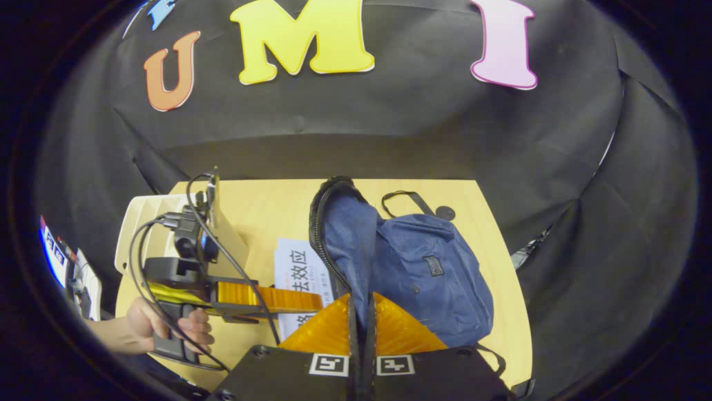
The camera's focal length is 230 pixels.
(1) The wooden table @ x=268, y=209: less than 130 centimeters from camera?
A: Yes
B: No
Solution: A
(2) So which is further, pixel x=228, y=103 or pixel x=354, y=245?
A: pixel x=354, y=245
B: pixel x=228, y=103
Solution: B
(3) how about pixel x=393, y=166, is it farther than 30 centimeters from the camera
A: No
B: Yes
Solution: B
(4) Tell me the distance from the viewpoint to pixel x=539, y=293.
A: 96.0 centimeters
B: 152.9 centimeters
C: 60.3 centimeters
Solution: C
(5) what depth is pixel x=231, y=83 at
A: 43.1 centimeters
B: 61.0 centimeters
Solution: A
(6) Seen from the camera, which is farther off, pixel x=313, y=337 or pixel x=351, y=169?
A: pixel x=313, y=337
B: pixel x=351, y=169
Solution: B
